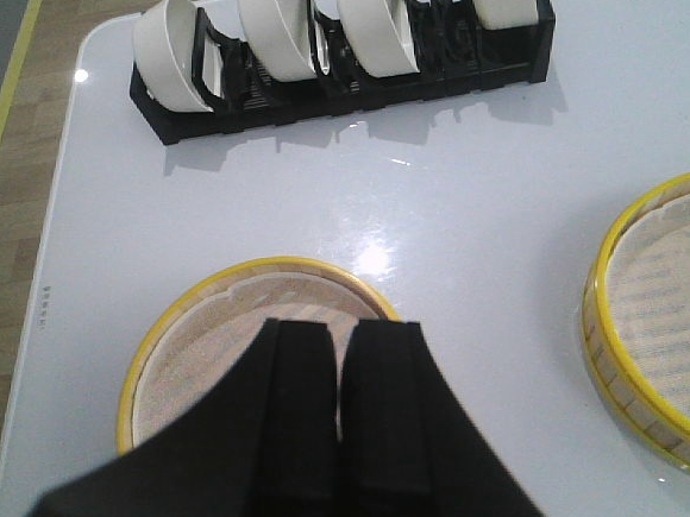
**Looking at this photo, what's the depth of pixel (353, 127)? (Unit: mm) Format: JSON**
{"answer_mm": 594}

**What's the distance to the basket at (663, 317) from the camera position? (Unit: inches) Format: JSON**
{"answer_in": 16.7}

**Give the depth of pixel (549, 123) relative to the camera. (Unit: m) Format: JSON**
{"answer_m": 0.556}

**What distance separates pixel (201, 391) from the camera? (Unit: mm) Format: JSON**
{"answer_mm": 465}

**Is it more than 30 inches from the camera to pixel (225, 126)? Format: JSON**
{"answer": false}

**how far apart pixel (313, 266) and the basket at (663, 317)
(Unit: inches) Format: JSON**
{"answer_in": 10.1}

